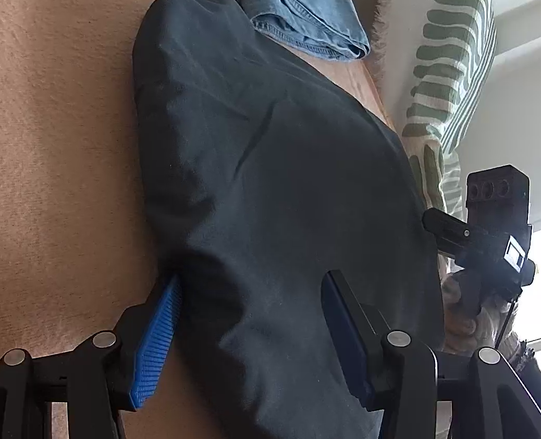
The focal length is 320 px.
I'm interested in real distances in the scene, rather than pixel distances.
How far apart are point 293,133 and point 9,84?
5.94 inches

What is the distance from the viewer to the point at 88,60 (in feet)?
0.38

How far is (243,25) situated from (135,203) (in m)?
0.13

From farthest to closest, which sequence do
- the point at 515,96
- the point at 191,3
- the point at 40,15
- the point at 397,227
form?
the point at 515,96
the point at 397,227
the point at 191,3
the point at 40,15

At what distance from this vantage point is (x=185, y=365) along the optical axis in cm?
11.9

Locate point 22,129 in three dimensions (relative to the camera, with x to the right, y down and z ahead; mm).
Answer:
(-92, -32, 88)

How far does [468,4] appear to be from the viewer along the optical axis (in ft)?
1.46

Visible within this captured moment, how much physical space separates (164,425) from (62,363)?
60 mm

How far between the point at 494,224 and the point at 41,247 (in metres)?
0.35

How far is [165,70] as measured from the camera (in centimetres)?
11.6

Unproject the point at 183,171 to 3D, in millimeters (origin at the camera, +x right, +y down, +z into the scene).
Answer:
(-32, -18, 115)

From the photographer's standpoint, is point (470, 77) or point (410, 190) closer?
point (410, 190)

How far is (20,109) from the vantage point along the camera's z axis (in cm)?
8.8

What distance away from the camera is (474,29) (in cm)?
46.9

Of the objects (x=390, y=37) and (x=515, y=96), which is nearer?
(x=390, y=37)

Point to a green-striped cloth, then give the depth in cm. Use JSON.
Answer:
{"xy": [452, 57], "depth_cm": 49.6}

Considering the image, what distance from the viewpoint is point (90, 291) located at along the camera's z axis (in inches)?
3.91

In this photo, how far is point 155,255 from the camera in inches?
4.88
